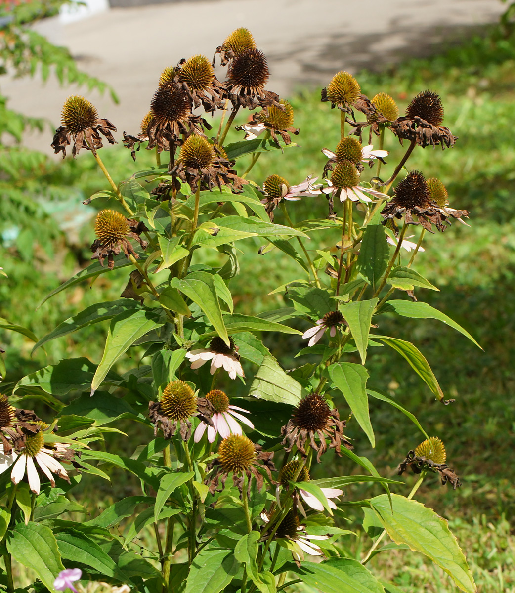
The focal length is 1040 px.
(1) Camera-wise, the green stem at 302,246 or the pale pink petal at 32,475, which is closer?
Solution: The nearer one is the pale pink petal.
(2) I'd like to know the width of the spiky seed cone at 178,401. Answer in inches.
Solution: Around 1.1 inches, I'd say.
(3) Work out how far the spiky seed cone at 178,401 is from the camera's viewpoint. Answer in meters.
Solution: Somewhere near 0.756 meters.
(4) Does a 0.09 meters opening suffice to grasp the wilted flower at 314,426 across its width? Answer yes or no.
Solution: Yes.
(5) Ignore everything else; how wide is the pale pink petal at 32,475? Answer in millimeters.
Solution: I'd say 8 millimeters.
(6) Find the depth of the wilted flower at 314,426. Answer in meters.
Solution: Looks like 0.768 meters.
